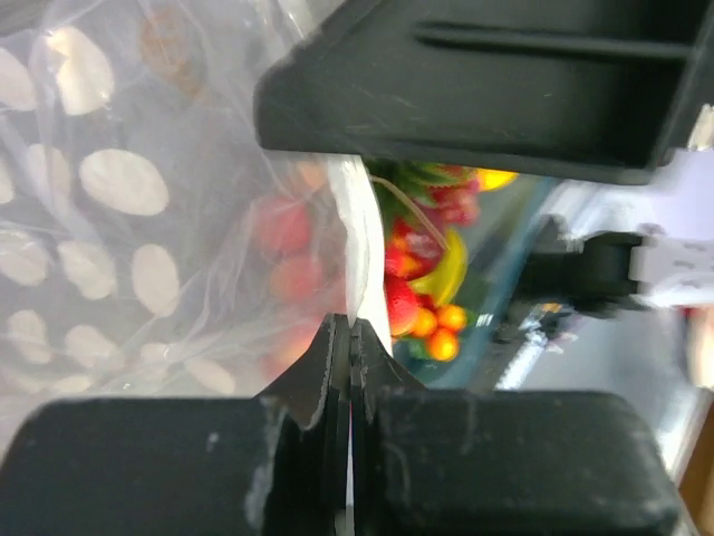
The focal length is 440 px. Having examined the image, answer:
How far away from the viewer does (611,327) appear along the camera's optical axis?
693 millimetres

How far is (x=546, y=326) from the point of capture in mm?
587

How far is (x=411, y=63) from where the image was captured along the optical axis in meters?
0.080

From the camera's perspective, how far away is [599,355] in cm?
67.0

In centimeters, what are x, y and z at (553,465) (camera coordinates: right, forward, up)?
(1.4, 3.1, -1.4)

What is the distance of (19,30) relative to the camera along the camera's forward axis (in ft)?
0.909

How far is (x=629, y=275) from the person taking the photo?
42.9cm

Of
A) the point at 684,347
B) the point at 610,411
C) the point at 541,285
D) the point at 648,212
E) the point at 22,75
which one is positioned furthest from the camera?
the point at 684,347

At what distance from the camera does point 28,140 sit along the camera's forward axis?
287mm

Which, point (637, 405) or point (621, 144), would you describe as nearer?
point (621, 144)

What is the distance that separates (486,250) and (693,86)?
0.458 m

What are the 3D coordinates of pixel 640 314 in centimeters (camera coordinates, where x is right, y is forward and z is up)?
(48.8, 74.9, -7.6)

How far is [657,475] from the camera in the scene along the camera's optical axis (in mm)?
31

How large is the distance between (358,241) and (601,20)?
3.26 inches

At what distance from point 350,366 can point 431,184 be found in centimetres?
21.4

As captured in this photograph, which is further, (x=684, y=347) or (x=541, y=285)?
(x=684, y=347)

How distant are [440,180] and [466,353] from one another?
0.592 ft
